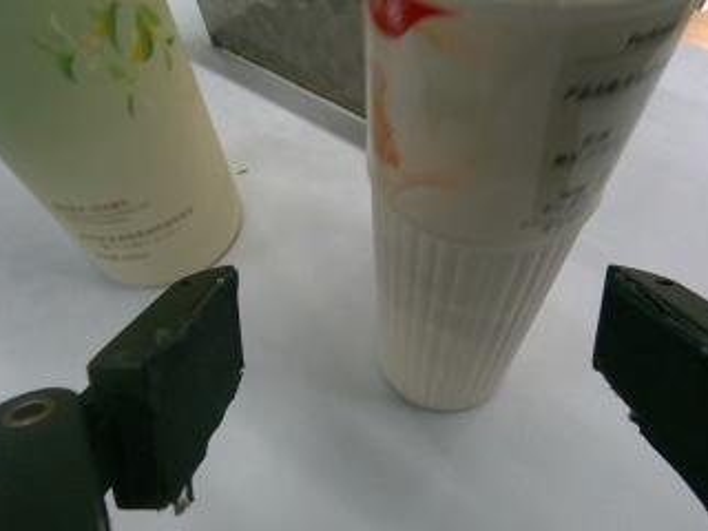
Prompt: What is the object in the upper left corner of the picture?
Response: It is a pale green and cream bottle or similar container.

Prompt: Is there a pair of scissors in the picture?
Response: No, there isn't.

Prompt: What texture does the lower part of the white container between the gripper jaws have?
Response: Vertical ribs.

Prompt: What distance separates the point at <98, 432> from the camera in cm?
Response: Around 6.5 centimetres.

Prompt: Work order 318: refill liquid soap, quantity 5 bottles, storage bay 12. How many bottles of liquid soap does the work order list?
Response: The work order lists 5 bottles of liquid soap.

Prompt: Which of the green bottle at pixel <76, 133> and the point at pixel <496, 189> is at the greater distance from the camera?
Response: The green bottle.

